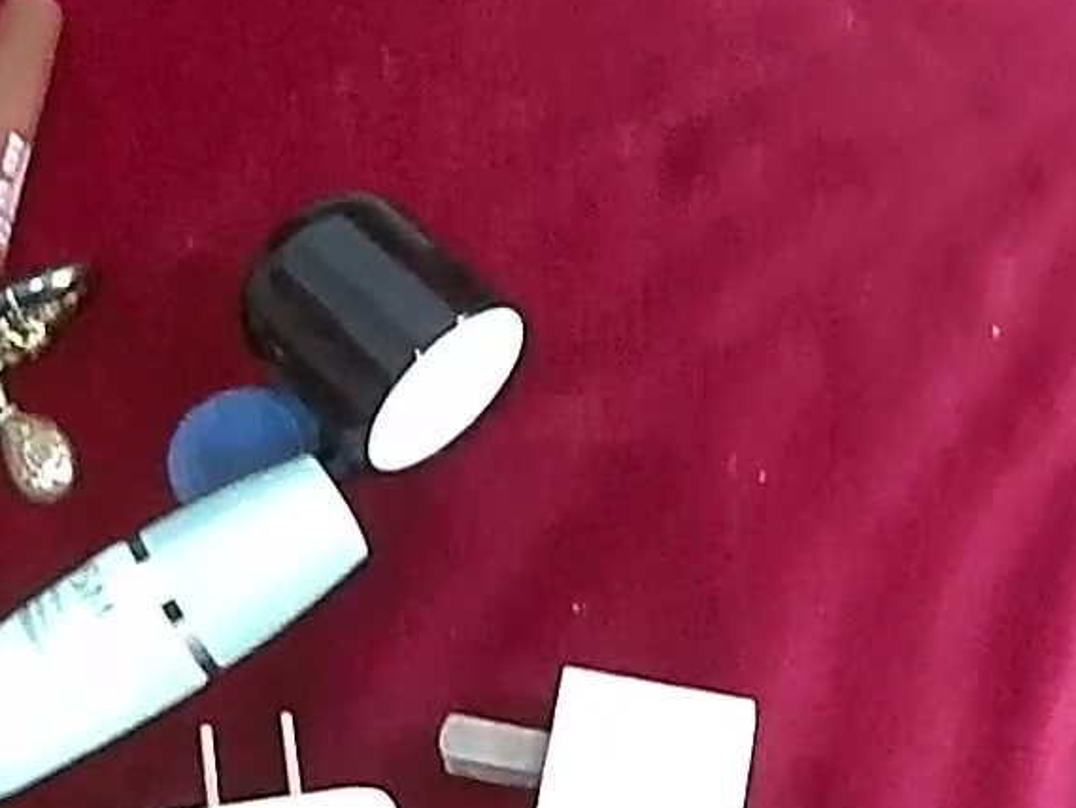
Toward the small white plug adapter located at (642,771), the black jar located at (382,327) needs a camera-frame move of 3.8 cm to the right, 6.5 cm down and 1.4 cm back.
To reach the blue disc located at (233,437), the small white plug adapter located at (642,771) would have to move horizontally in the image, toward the left.
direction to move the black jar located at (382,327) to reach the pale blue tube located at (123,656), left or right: left
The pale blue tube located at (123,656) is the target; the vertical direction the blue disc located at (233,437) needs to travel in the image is down.
